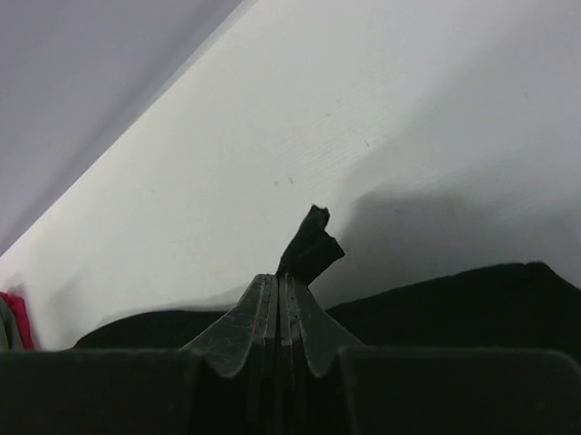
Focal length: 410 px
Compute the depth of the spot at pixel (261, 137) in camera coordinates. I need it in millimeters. Roughly 389 millimeters.
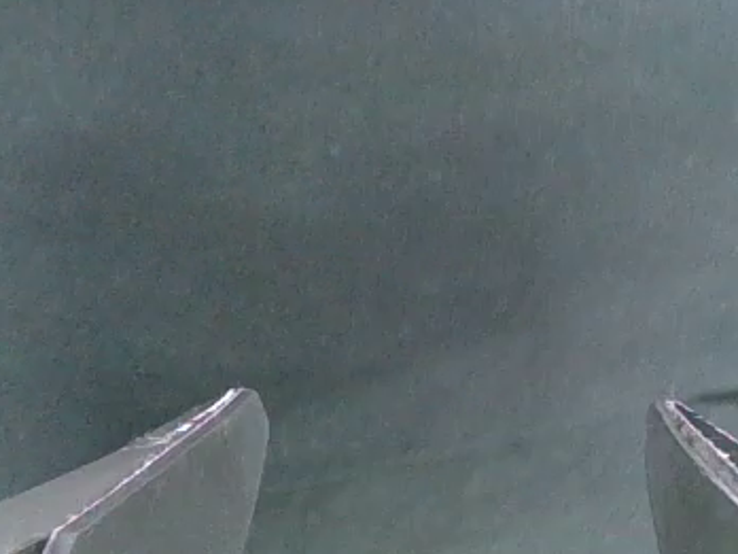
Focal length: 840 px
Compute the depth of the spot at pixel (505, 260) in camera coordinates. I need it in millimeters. Roughly 166 millimeters.
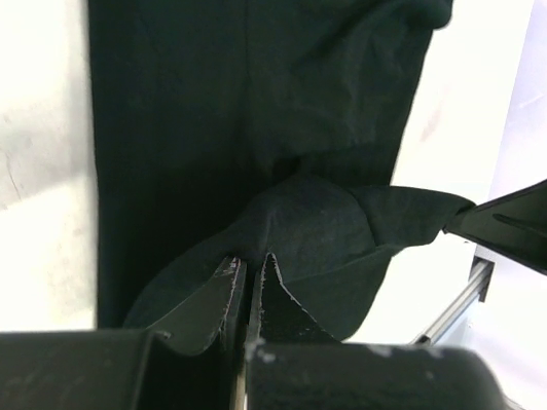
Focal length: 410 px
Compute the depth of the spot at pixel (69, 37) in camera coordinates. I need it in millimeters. Roughly 155 millimeters.
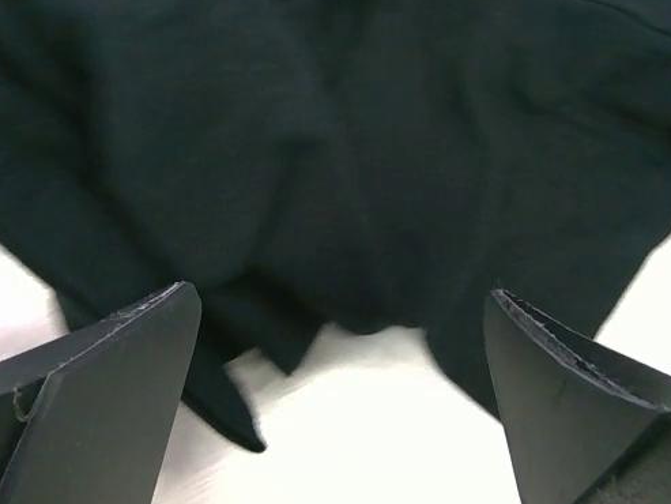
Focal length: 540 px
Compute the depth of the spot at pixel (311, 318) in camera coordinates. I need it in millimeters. Roughly 206 millimeters.
